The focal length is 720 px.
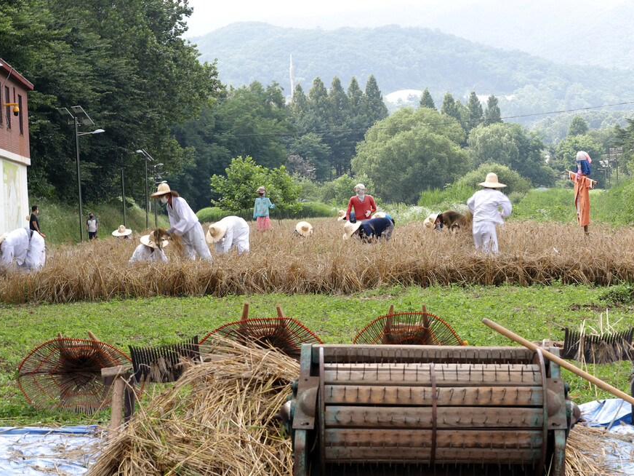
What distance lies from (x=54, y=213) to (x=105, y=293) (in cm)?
2346

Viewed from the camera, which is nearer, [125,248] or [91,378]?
[91,378]

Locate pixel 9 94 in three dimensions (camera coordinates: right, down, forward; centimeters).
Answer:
(-1193, -558, 2794)

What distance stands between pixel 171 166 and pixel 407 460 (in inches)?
1765

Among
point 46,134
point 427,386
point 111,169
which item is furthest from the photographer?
point 111,169

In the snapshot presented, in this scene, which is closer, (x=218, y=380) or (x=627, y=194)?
(x=218, y=380)

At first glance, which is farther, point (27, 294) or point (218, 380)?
point (27, 294)

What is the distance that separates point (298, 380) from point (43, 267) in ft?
32.1

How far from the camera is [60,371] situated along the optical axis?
528 centimetres

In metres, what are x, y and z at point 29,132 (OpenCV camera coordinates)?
(-13.14, -4.80, 32.87)

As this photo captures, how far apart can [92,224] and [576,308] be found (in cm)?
2618

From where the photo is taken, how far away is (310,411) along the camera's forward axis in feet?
11.4

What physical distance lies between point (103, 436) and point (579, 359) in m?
3.32

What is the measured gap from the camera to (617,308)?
9.30 m

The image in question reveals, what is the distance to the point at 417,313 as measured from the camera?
5074 mm

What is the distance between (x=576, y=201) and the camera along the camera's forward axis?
54.7 ft

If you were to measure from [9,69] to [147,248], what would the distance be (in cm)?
1706

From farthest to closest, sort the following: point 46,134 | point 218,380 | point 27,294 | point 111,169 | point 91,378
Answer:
point 111,169 > point 46,134 > point 27,294 > point 91,378 > point 218,380

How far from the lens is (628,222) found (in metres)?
22.0

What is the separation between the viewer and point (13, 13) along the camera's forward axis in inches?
1098

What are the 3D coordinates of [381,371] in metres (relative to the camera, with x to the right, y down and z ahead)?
(0.32, 0.66, 3.57)

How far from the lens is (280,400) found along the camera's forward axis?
417 centimetres

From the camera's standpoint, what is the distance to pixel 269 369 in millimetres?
4323
